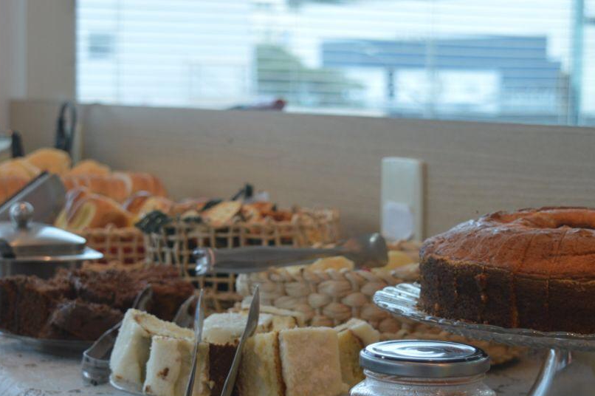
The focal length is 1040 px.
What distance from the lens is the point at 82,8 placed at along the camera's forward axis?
12.8ft

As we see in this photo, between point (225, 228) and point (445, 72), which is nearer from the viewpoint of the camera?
point (225, 228)

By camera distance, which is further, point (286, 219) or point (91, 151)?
point (91, 151)

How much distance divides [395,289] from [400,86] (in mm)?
3896

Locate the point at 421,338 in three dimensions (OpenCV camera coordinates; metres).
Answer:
(0.12, 0.13, 0.97)

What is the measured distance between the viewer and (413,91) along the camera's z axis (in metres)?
4.74

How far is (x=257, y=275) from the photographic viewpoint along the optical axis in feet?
3.47

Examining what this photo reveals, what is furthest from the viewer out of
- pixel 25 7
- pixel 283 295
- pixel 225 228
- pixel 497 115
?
pixel 497 115

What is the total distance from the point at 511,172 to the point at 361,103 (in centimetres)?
377

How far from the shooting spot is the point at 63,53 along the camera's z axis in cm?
270

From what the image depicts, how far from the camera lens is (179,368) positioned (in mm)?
822

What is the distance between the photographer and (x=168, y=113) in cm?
207

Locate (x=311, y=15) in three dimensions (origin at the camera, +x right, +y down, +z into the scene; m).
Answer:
(0.06, -0.85, 4.95)

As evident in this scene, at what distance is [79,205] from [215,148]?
45cm

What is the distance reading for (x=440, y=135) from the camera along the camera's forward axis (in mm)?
1363

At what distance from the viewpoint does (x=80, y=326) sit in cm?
102

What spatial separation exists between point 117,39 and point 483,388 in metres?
3.53

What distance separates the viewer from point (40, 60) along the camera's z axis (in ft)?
8.79

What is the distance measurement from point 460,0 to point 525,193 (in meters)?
3.68

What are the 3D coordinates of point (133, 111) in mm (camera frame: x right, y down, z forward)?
(-346, -182, 2213)

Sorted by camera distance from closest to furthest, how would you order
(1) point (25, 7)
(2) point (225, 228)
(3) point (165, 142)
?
(2) point (225, 228) < (3) point (165, 142) < (1) point (25, 7)

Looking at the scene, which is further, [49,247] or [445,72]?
[445,72]
